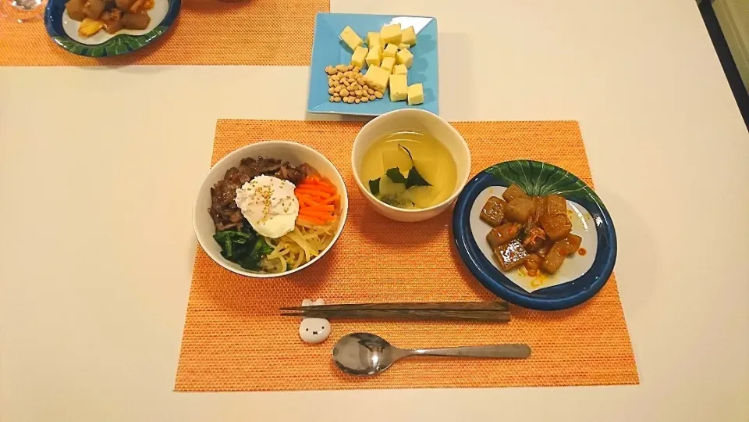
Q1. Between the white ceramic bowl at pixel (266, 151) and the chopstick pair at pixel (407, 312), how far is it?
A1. 22.3 centimeters

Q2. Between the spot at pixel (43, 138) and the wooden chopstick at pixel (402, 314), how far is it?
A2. 48.1 centimeters

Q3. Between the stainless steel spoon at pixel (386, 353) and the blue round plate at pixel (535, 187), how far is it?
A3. 24.2 centimeters

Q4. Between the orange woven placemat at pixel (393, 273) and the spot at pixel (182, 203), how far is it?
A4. 25.4 centimeters

